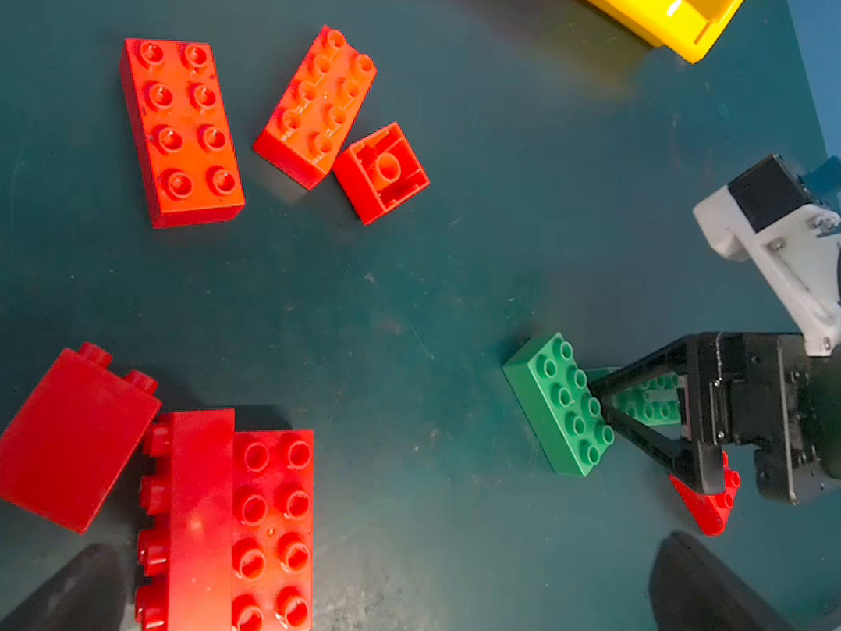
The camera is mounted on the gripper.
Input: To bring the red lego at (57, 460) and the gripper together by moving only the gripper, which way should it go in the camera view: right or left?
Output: left
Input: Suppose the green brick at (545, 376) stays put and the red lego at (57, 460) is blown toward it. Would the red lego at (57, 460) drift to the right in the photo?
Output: yes
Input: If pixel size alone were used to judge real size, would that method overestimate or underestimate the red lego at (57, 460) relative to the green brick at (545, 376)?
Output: overestimate
